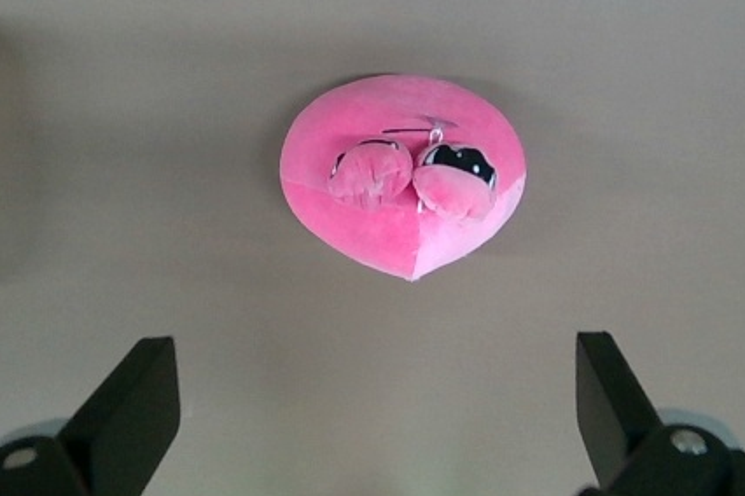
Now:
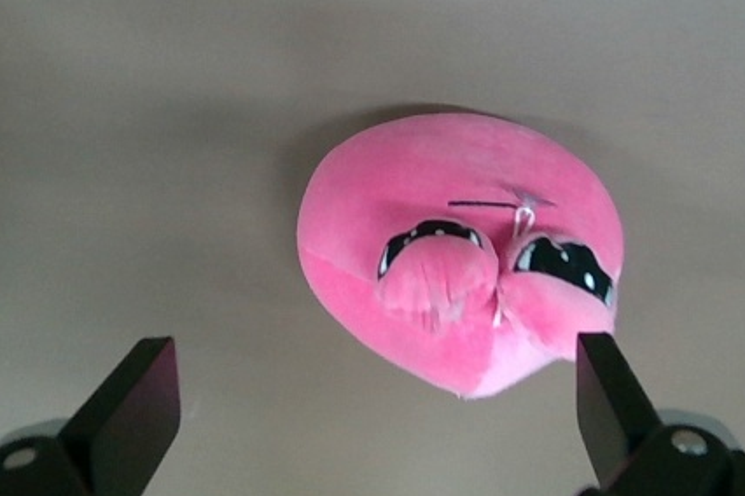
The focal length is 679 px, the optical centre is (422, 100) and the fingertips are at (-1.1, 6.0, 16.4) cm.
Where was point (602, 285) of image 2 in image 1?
[486, 172]
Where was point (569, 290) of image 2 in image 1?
[460, 174]
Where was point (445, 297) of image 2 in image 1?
[371, 179]
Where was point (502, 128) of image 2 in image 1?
[425, 81]
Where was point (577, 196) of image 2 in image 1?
[481, 123]
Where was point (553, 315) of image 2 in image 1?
[448, 189]
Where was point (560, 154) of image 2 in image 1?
[469, 96]
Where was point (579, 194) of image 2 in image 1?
[482, 122]
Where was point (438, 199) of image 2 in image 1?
[374, 130]
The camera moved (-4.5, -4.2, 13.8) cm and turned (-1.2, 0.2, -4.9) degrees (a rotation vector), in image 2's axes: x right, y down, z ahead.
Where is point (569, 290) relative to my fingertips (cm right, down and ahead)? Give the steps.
In image 1: (460, 174)
Lens distortion: small
Corrected for the turn = (460, 174) rotated by (1.2, -0.2, 4.9) degrees = (452, 163)
Disparity in y = 163 - 290 = -127 px
Pixels from centre = 163 - 100 = 63 px
Depth = (focal length · move down - pixels from centre · move ahead) / disparity = (679 · (-4.2) - 63 · 13.8) / (-127) = (-2851.8 - 869.4) / (-127) = -3721.2 / (-127) = 29.3 cm
Right of the camera = (x - centre x) · depth / focal length = (569 - 422) · 29.3 / 679 = 6.3 cm
Down from the camera = (y - centre y) · depth / focal length = (290 - 100) · 29.3 / 679 = 8.2 cm
From the fingertips = (right, down, depth) - fingertips = (6.3, 8.2, 29.3) - (-1.1, 6.0, 16.4) = (7.4, 2.2, 12.9) cm
Between the fingers? no
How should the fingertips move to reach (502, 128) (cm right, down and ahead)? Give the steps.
In image 1: (425, 81)
Lens distortion: small
Corrected for the turn = (425, 81) rotated by (1.2, -0.2, 4.9) degrees = (425, 67)
Disparity in x = 425 - 502 = -77 px
Pixels from centre = 425 - 422 = 3 px
Depth = (focal length · move right - pixels from centre · move ahead) / disparity = (679 · (-4.5) - 3 · 13.8) / (-77) = (-3055.5 - 41.4) / (-77) = -3096.9 / (-77) = 40.2 cm
Right of the camera = (x - centre x) · depth / focal length = (502 - 422) · 40.2 / 679 = 4.7 cm
Down from the camera = (y - centre y) · depth / focal length = (128 - 100) · 40.2 / 679 = 1.7 cm
From the fingertips = (right, down, depth) - fingertips = (4.7, 1.7, 40.2) - (-1.1, 6.0, 16.4) = (5.8, -4.3, 23.8) cm
Between the fingers? no
